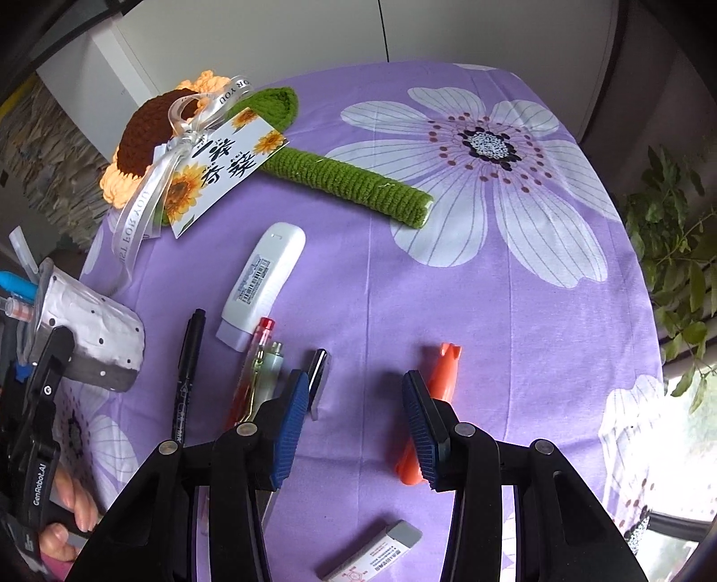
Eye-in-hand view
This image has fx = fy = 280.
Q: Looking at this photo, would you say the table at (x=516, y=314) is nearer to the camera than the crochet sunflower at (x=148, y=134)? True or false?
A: True
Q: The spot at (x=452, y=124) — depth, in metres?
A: 0.189 meters
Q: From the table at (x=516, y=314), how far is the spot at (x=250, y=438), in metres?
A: 0.135 meters
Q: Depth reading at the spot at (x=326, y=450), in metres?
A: 0.122 meters
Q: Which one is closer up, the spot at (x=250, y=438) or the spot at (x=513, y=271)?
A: The spot at (x=250, y=438)
